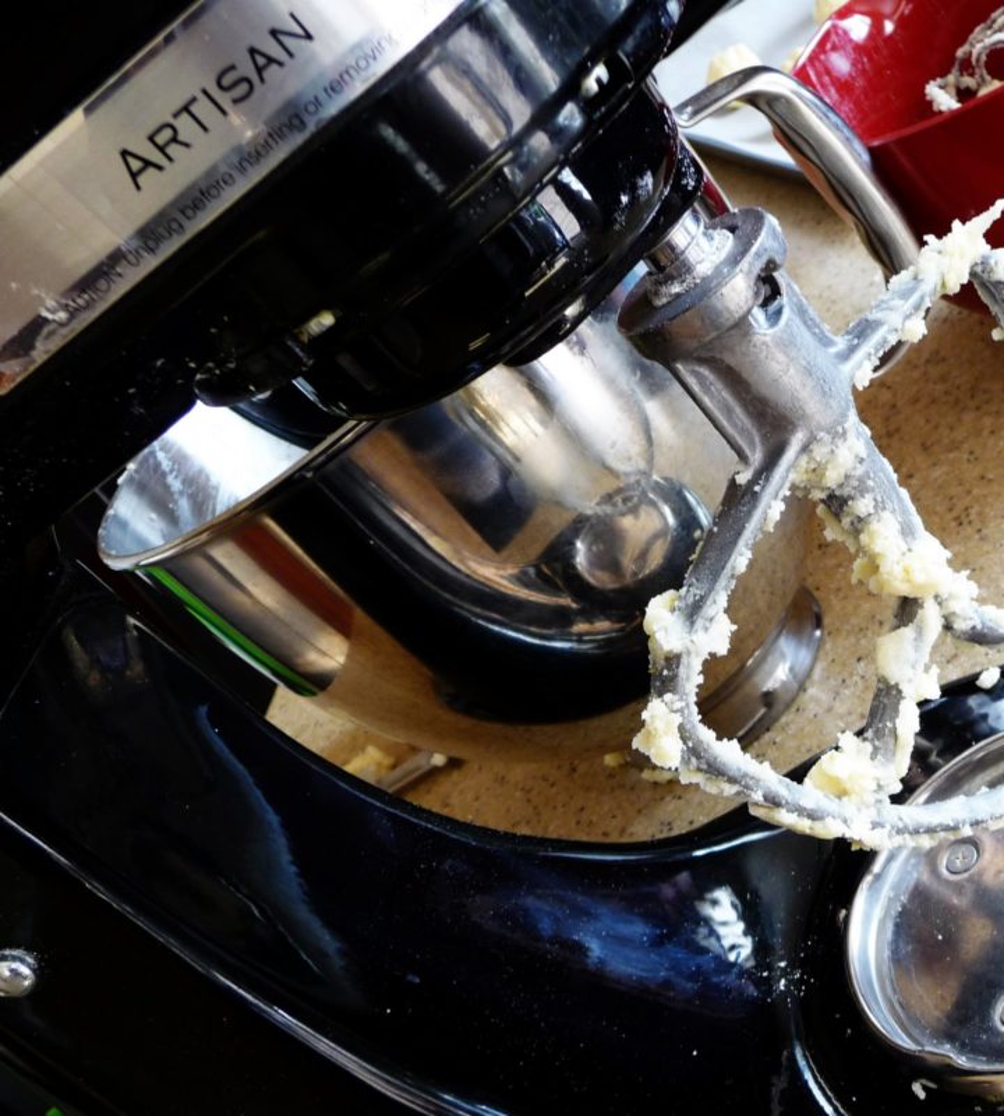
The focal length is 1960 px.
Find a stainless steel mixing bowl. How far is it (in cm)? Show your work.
Position in the image: (467, 554)
Endpoints: (99, 537), (796, 571)
Size in the image = sqrt((796 - 99)**2 + (571 - 537)**2) = 698 px
True size ~ 20.0 cm
Depth = focal length * true size / size in the image = 1960 * 20.0 / 698 = 56.2 cm
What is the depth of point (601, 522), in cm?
55.2
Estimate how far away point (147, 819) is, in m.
0.523
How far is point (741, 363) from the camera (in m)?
0.466
